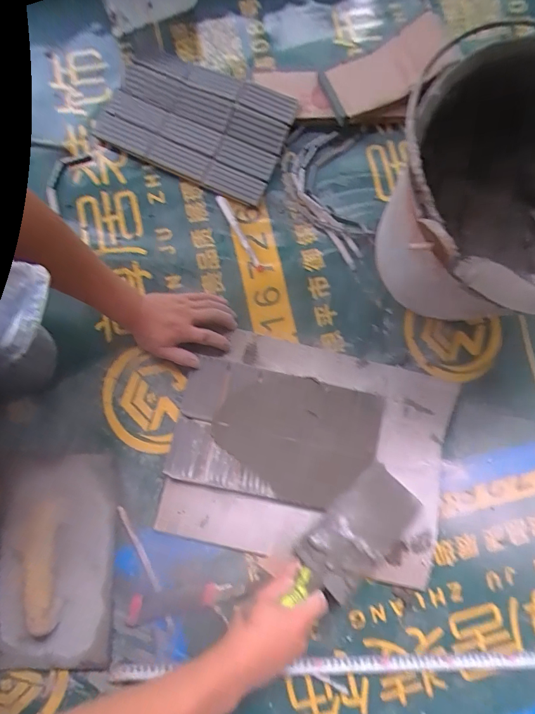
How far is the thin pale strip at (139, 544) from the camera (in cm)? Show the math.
Opposite edges: (119, 506), (158, 591)
Actual size: about 14.0 cm
Apparent size = sqrt((158 - 119)^2 + (591 - 506)^2) = 94 px
Focal length: about 390 px
Depth = focal length * actual size / apparent size = 390 * 14.0 / 94 = 58.1 cm
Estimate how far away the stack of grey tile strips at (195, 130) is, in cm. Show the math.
Opposite edges: (115, 90), (280, 156)
Actual size: about 29.7 cm
Apparent size = sqrt((280 - 115)^2 + (156 - 90)^2) = 178 px
Depth = focal length * actual size / apparent size = 390 * 29.7 / 178 = 65.1 cm
